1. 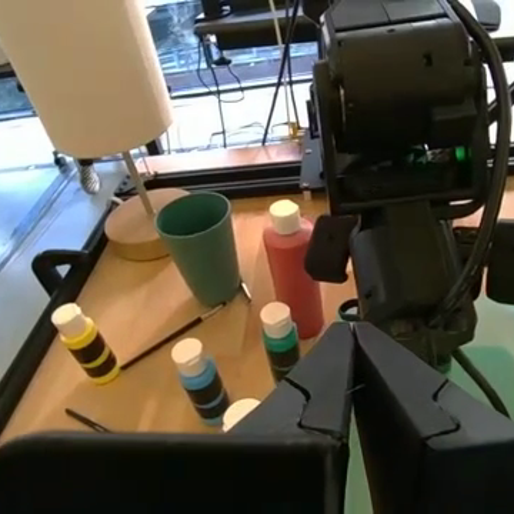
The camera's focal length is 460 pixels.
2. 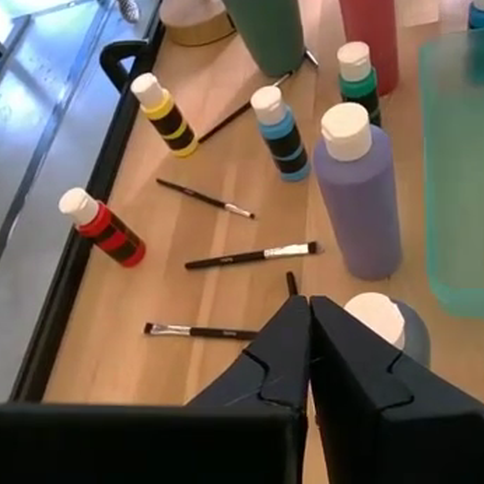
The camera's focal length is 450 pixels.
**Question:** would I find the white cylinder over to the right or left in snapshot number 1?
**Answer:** Left.

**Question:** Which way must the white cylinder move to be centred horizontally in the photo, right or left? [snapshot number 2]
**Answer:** Left.

